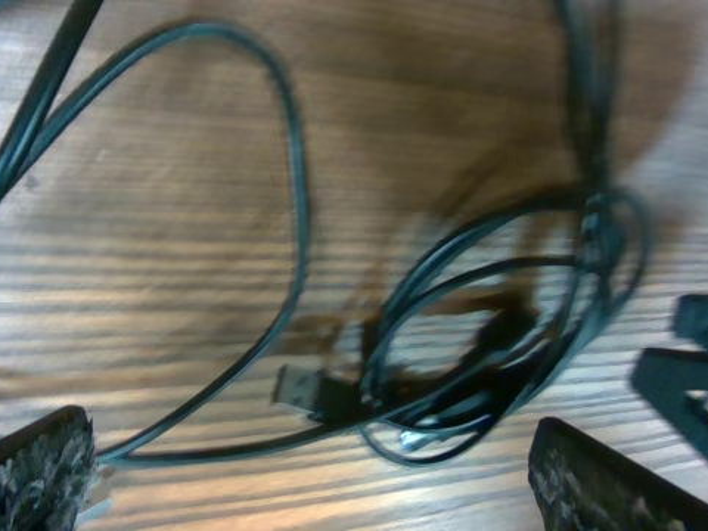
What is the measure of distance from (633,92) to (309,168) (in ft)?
0.352

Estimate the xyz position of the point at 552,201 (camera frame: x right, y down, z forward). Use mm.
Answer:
(66, -22, 165)

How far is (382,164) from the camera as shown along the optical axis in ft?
0.453

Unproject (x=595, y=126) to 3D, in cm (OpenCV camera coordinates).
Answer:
(7.6, -4.4, 15.7)

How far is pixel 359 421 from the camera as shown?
0.586ft

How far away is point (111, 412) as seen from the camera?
0.472 feet

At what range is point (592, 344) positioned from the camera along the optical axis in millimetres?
207

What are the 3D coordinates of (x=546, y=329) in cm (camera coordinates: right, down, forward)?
(7.5, 2.5, 19.3)

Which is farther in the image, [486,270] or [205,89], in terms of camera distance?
[486,270]

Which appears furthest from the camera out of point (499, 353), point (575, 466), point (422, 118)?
point (499, 353)

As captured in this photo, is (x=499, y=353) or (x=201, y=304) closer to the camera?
(x=201, y=304)

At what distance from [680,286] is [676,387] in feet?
0.271

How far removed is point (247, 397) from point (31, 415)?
0.065 m

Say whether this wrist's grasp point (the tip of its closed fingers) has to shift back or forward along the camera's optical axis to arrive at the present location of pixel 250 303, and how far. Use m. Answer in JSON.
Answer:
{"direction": "forward", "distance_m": 0.049}

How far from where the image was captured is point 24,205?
0.110 meters

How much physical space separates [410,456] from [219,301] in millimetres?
112

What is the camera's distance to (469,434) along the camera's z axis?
0.671 feet

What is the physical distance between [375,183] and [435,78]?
32 millimetres

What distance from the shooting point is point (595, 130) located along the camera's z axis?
158mm

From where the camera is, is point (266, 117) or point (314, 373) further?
point (314, 373)

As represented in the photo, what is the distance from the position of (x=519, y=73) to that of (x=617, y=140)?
4.8cm

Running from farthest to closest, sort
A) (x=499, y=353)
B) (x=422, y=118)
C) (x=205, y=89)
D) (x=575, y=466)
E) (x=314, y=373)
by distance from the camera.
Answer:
(x=499, y=353) > (x=314, y=373) > (x=422, y=118) > (x=205, y=89) > (x=575, y=466)

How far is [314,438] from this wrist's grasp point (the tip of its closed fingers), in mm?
89

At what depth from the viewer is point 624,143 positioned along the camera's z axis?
0.541ft

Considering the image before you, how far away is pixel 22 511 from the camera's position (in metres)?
0.072

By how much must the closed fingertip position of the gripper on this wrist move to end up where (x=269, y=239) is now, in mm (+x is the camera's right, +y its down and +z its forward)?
(-16, -41, 42)

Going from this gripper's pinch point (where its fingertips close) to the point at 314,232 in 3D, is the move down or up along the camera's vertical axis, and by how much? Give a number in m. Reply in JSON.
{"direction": "up", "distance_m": 0.044}
